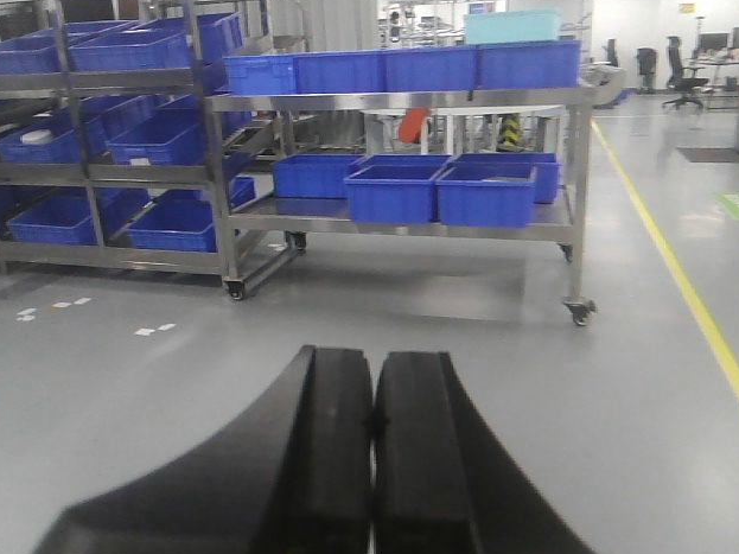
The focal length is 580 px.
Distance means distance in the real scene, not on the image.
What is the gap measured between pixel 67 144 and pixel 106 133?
0.561ft

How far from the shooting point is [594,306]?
6.897 ft

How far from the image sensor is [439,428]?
0.285ft

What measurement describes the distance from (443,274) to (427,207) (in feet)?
1.951

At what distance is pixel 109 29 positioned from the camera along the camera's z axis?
254.3 centimetres

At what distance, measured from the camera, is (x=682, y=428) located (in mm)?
1604

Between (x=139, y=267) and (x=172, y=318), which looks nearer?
(x=172, y=318)

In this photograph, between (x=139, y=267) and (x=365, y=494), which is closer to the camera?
(x=365, y=494)

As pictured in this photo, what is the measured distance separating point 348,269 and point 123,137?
111.6 centimetres

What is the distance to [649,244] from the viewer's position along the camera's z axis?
2866 mm

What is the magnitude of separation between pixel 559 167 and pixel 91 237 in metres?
2.077

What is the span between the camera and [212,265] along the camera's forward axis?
2.495 metres

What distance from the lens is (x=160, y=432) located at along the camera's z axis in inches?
65.66

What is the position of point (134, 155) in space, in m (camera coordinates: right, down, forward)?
(-0.972, -0.502, 2.417)

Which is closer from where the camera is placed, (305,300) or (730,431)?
(730,431)

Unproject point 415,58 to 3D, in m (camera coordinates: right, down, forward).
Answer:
(0.162, -0.766, 2.042)

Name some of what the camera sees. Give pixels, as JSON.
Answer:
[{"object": "wheeled steel cart", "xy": [575, 170]}]

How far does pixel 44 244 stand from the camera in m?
2.749
